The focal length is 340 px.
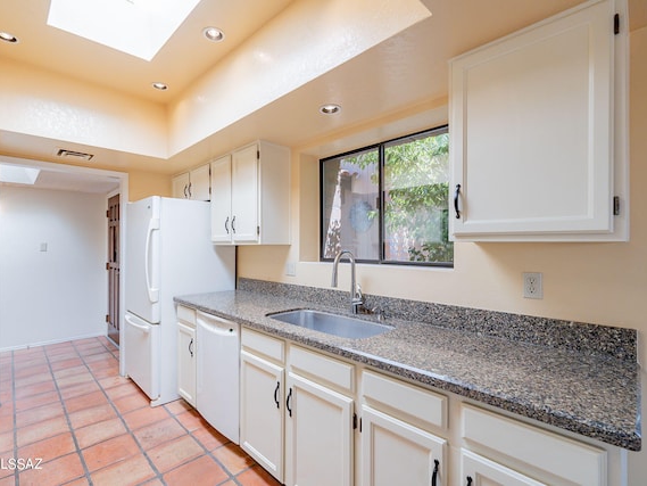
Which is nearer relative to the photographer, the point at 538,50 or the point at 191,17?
the point at 538,50

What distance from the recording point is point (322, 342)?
4.81 feet

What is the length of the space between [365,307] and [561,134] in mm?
1318

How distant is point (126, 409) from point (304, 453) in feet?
5.65

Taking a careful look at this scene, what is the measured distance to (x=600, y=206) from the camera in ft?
3.56

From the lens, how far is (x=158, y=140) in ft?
9.15

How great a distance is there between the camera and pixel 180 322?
102 inches

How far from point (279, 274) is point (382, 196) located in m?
1.04

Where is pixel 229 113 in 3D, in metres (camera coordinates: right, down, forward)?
(-0.61, -0.83, 2.11)

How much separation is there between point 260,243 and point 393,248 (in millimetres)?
959

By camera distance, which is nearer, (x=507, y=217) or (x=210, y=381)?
(x=507, y=217)

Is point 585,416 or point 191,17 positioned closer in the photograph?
point 585,416

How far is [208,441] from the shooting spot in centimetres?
215

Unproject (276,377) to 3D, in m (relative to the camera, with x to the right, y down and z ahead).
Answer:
(-0.24, 0.69, 1.71)

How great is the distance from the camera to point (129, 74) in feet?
7.63

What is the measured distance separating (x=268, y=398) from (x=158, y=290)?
1338 mm

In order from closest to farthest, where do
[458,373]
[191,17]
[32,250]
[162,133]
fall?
[458,373]
[191,17]
[162,133]
[32,250]

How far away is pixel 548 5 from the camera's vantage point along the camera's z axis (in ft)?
3.69

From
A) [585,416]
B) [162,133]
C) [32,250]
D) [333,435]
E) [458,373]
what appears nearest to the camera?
[585,416]

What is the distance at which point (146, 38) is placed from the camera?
6.99ft

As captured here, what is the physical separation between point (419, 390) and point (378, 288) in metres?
0.90

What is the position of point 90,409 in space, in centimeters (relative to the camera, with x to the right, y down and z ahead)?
(-180, 128, 250)

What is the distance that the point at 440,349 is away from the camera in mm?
1368
